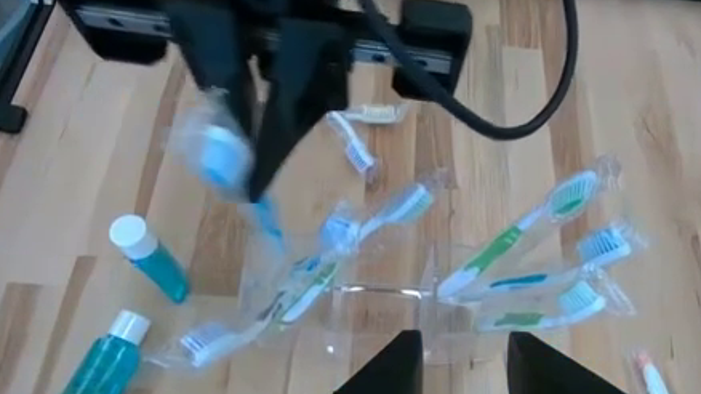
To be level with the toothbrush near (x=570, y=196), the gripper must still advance 17 cm.
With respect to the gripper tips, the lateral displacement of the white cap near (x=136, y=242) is 18 cm left.
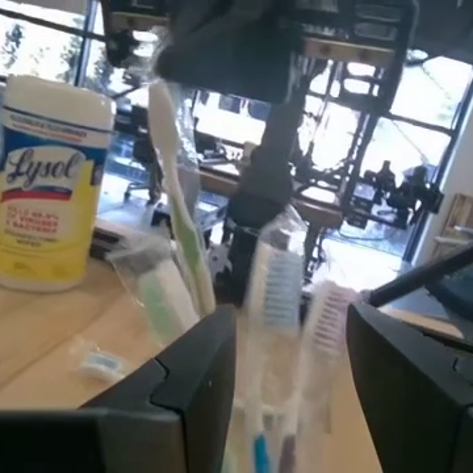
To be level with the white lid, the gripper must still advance 32 cm.
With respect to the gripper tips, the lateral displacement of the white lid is 20 cm left.
